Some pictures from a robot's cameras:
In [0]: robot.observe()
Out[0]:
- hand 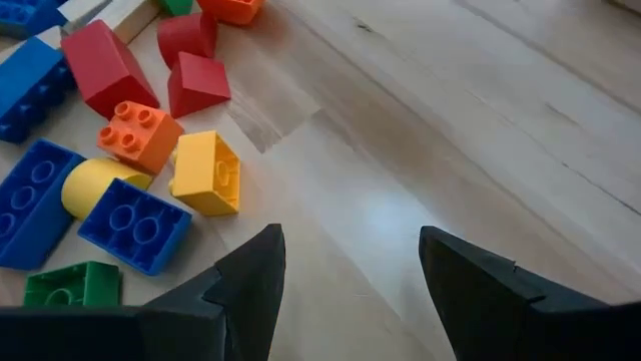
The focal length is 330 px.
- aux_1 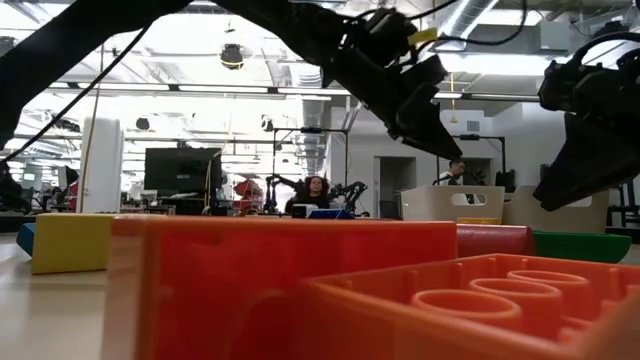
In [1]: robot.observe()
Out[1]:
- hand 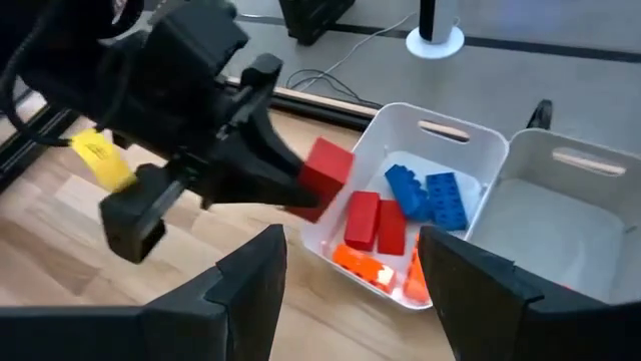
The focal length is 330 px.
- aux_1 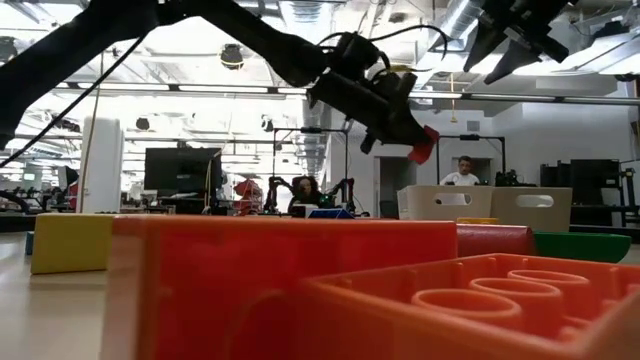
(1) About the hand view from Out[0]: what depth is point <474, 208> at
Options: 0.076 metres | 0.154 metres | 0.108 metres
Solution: 0.154 metres
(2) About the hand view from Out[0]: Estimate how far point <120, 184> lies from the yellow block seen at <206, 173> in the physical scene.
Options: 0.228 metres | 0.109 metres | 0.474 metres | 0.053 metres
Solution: 0.053 metres
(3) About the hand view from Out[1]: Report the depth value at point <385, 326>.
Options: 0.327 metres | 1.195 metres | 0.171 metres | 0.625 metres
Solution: 0.327 metres
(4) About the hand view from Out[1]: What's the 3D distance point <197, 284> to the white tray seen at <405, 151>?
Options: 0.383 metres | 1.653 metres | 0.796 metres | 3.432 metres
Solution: 0.383 metres
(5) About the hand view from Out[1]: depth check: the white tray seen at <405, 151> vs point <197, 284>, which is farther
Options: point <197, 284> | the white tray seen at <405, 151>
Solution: the white tray seen at <405, 151>
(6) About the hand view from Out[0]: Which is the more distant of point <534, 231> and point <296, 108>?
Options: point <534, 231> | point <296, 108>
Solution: point <296, 108>
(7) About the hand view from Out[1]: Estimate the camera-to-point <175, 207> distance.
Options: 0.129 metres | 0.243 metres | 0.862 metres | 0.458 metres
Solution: 0.458 metres
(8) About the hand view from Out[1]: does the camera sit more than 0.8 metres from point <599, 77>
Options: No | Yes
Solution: Yes
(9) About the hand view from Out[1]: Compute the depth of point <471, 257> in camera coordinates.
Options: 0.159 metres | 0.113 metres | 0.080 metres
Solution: 0.080 metres
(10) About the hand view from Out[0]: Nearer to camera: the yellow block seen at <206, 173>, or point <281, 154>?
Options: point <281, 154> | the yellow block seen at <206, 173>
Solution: the yellow block seen at <206, 173>
